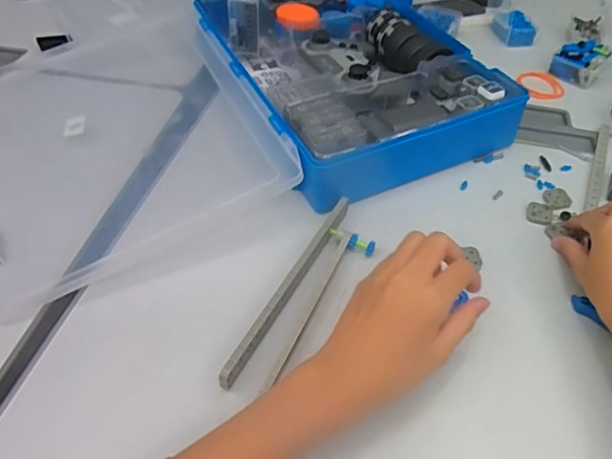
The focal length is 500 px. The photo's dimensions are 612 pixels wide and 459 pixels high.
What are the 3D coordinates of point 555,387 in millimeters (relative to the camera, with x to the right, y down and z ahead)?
(197, 124, 369)

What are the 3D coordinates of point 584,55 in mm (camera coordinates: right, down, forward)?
(388, -243, 645)

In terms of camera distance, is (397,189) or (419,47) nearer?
(397,189)

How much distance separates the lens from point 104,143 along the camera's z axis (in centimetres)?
55.9

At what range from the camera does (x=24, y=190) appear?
1.608ft

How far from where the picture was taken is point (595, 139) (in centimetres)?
55.4

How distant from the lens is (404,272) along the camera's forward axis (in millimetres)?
317

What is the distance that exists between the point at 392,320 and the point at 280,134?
0.229 meters

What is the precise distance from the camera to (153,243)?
1.414ft

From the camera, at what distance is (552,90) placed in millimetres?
635

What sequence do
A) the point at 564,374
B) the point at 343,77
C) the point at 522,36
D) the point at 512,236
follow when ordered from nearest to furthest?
the point at 564,374, the point at 512,236, the point at 343,77, the point at 522,36

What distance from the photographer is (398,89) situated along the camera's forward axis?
55.3 centimetres

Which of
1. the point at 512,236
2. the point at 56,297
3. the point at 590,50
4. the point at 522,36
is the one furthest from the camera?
the point at 522,36

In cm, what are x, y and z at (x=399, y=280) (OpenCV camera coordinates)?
(6.1, 3.3, 31.5)

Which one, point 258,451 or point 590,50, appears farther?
point 590,50

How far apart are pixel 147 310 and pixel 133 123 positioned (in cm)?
23.9

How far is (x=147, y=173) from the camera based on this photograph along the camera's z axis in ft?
1.668

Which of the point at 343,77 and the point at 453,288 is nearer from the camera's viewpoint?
the point at 453,288

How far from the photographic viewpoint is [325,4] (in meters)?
0.667

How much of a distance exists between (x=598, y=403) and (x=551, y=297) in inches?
3.76

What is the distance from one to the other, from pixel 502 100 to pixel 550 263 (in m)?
0.181

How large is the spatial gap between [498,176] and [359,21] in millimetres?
285

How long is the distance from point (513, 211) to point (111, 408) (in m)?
0.404
